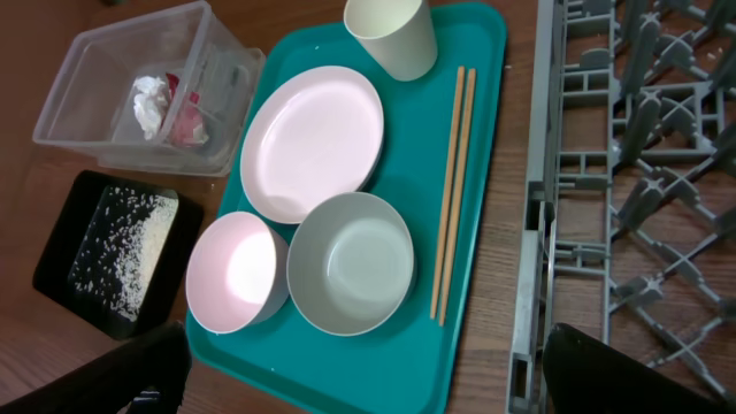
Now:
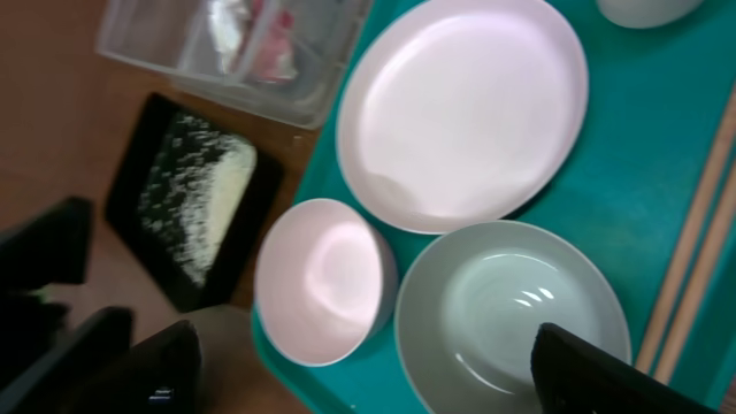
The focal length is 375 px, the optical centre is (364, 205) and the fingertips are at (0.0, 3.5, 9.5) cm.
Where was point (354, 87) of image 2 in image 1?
[250, 138]
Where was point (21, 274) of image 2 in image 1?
out of view
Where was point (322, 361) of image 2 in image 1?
[234, 328]
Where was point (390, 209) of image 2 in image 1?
[282, 215]
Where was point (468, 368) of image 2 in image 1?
[343, 305]
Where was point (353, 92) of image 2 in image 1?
[250, 142]
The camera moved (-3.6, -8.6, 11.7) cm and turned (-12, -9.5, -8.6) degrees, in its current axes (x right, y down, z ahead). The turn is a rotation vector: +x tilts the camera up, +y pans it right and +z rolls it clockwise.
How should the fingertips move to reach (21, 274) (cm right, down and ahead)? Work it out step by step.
In image 1: out of view, so can't triangulate
Depth by eye ≈ 23.4 cm
Right of the camera ≈ -21.7 cm
Down from the camera ≈ 4.4 cm
Offset = (right, down, depth) - fingertips = (-21.7, 4.4, 23.4) - (0.0, 3.5, 9.5) = (-21.7, 0.9, 13.9) cm
If I closed now, would that point be between the fingertips? no
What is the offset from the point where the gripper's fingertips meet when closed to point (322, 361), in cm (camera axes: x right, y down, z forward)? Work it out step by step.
In image 1: (234, 328)
Lens distortion: small
Without the rotation = (234, 328) rotated by (12, 9.5, 8.6) degrees = (294, 228)
Shift in y = 228 - 361 = -133 px
Pixels from centre = 228 - 205 = 23 px
Depth = (focal length · move down - pixels from centre · move ahead) / shift = (375 · (-8.6) - 23 · 11.7) / (-133) = (-3225 - 269.1) / (-133) = -3494.1 / (-133) = 26.3 cm
Right of the camera = (x - centre x) · depth / focal length = (322 - 364) · 26.3 / 375 = -2.9 cm
Down from the camera = (y - centre y) · depth / focal length = (361 - 205) · 26.3 / 375 = 10.9 cm
Offset = (right, down, depth) - fingertips = (-2.9, 10.9, 26.3) - (0.0, 3.5, 9.5) = (-2.9, 7.4, 16.8) cm
If I closed now, would that point be between the fingertips? no
